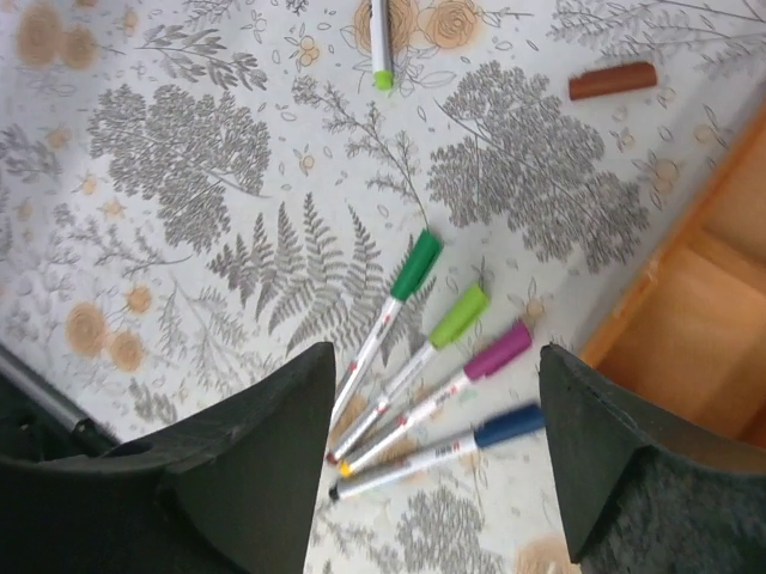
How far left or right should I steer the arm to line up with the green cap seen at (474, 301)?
Right: 0.020 m.
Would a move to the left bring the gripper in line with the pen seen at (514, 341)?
No.
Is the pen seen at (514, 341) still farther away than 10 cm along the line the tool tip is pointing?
No.
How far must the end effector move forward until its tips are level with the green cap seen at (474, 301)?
0.093 m.
